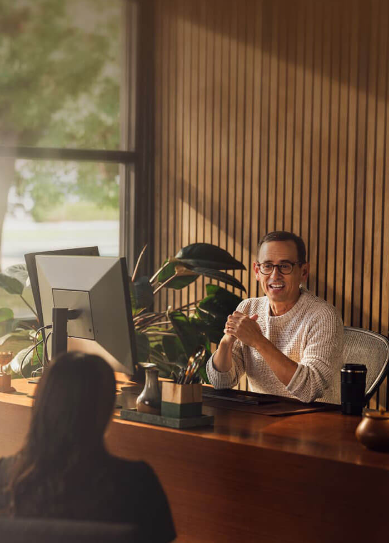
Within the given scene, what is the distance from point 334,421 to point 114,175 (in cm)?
324

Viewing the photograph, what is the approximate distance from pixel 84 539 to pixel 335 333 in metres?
1.70

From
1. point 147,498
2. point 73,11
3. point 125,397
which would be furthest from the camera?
point 73,11

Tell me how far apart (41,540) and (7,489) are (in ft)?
0.63

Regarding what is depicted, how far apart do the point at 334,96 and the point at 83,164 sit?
5.95 ft

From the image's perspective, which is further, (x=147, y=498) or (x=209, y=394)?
(x=209, y=394)

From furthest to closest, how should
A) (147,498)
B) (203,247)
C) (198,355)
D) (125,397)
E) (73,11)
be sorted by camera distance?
(73,11)
(203,247)
(125,397)
(198,355)
(147,498)

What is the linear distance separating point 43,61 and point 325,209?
214 cm

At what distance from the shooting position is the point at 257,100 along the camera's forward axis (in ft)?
15.8

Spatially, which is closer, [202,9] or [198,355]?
[198,355]

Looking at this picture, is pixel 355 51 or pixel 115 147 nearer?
pixel 355 51

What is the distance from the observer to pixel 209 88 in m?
5.06

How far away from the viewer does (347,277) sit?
4429mm

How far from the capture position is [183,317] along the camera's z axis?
401cm

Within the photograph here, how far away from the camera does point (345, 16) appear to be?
433 cm

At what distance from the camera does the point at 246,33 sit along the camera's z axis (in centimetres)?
484

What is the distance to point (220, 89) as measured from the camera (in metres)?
5.00

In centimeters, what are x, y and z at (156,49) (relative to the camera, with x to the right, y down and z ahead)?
(-28, -164, 528)

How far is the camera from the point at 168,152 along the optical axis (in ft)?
17.4

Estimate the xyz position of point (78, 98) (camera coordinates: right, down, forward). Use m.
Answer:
(-0.81, -1.20, 4.96)

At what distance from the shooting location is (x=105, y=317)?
8.23 feet

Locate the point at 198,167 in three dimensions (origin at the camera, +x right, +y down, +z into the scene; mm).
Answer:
(30, -755, 5136)

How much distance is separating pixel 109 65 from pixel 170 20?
0.57 meters
